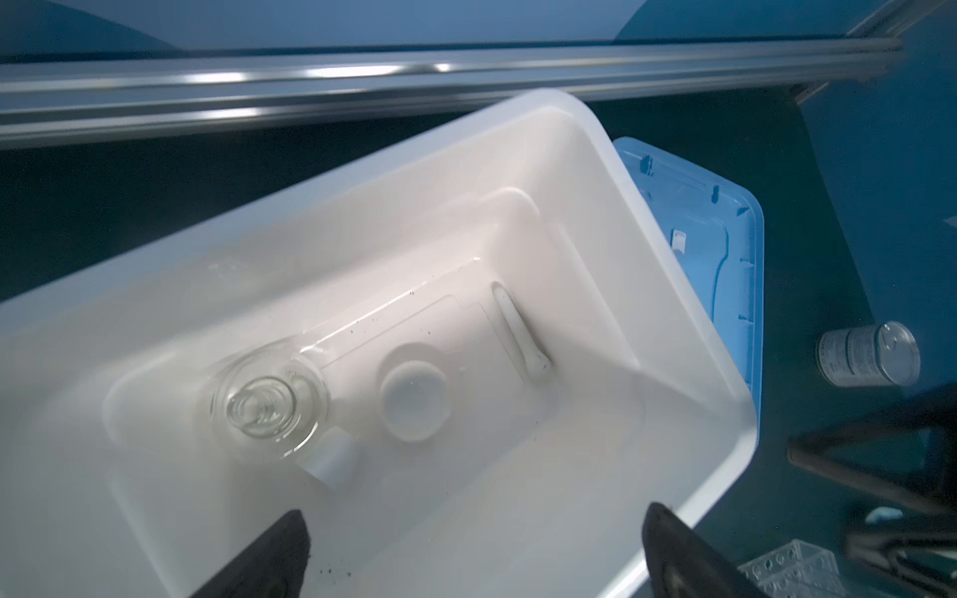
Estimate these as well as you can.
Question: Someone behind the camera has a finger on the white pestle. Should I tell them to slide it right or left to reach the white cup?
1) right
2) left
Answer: 2

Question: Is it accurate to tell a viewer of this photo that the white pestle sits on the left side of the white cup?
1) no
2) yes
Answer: 1

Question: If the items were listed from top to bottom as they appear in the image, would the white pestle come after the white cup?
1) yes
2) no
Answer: 2

